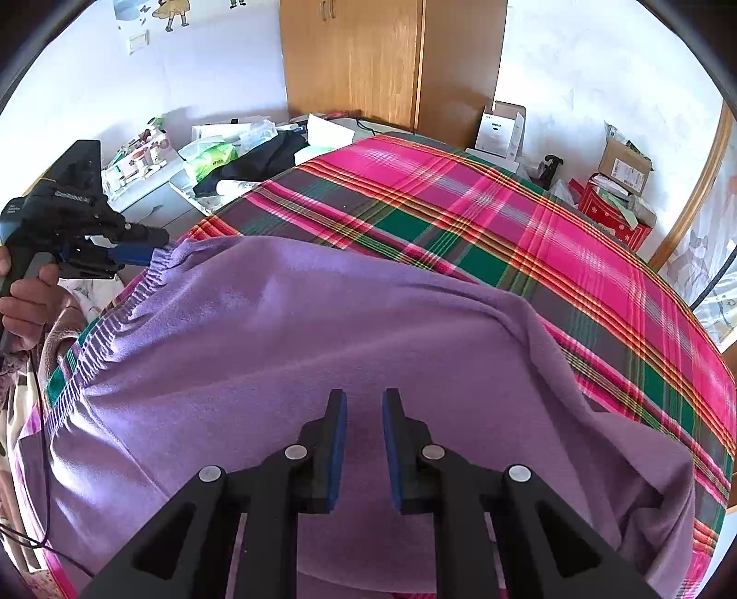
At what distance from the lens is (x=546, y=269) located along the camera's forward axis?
21.3 cm

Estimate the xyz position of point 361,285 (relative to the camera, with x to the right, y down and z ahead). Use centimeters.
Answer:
(-0.3, -2.5, 18.5)

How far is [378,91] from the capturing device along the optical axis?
71.4 cm

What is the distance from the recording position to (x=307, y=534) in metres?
0.103

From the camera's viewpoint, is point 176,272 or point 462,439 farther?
point 176,272

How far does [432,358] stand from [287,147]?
2.082 ft

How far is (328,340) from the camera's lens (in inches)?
6.38

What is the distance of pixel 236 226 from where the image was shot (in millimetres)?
237

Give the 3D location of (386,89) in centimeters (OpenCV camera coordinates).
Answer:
(6.6, -76.6, 69.2)

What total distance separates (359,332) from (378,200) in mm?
155

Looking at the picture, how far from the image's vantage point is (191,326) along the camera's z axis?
0.543 ft

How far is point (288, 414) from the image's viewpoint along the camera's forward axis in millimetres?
134

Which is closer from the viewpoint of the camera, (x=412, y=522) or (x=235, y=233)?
(x=412, y=522)

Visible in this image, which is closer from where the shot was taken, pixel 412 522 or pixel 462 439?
pixel 412 522

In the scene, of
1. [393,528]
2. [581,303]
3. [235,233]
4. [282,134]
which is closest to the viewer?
[393,528]

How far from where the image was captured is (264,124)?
675 millimetres

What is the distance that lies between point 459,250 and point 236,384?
191 mm

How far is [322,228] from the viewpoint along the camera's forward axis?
9.15 inches

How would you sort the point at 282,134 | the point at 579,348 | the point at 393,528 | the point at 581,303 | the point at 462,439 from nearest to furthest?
the point at 393,528, the point at 462,439, the point at 579,348, the point at 581,303, the point at 282,134

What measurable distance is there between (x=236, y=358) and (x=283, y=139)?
2.145ft

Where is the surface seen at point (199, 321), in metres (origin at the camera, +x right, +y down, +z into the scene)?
(-0.112, -0.001, 0.168)

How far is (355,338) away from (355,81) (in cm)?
104.9

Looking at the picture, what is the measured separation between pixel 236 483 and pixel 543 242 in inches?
11.77
